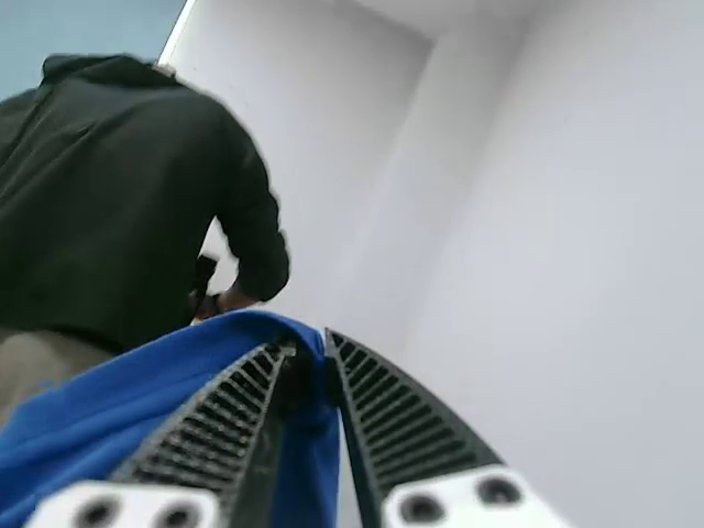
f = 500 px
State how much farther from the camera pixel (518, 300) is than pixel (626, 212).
169 mm.
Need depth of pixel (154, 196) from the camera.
739 mm.
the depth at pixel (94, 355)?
675 mm.
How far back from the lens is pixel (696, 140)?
664 mm.
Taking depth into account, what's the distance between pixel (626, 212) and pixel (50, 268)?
820 mm.
